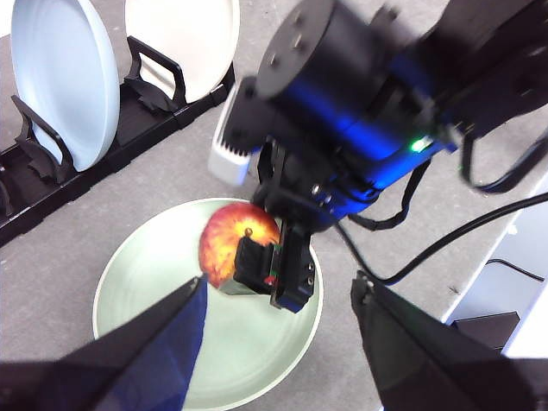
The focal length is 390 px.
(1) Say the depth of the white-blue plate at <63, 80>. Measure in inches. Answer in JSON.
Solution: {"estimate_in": 17.6}
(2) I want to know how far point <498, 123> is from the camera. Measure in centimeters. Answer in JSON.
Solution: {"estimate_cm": 20.0}
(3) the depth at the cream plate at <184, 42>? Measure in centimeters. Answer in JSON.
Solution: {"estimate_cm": 50.7}
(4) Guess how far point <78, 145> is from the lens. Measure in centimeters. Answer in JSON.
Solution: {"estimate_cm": 44.4}
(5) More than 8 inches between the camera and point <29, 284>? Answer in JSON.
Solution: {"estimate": true}
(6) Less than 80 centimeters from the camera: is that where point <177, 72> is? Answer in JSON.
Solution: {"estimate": true}
